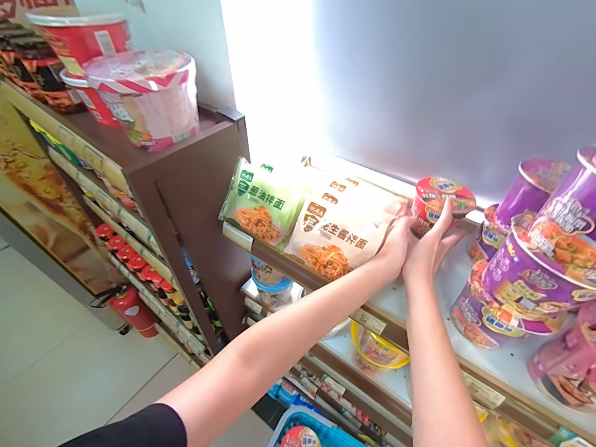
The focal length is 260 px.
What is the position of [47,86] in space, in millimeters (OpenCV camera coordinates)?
(-469, -257, 482)

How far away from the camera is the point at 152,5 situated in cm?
53.6

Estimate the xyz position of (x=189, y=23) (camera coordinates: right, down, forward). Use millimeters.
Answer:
(-251, -464, 596)

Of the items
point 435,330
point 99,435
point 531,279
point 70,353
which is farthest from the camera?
point 70,353

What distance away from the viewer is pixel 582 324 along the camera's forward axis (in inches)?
11.38

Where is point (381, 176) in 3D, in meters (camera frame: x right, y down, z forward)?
(0.228, -0.129, 0.703)

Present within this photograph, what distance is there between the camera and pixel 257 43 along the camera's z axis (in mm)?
479

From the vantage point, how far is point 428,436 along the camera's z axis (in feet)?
0.891

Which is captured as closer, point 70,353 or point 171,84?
point 171,84

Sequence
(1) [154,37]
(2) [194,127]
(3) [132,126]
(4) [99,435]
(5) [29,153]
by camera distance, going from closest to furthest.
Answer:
(4) [99,435], (3) [132,126], (2) [194,127], (1) [154,37], (5) [29,153]

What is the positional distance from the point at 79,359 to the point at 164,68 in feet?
5.805

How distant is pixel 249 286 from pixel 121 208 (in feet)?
1.231

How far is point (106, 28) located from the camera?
1.322 ft

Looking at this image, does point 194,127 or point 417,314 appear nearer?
point 417,314

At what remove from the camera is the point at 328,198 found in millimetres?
469

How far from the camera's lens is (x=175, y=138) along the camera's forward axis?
41.5cm

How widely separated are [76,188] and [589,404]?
4.017 ft

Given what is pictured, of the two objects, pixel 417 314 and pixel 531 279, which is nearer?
pixel 531 279

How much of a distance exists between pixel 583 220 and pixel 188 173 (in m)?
0.489

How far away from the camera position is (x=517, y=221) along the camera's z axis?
30.3 centimetres

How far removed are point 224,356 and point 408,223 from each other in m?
0.329

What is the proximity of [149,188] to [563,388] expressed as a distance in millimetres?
609

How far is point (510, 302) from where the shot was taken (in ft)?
1.019
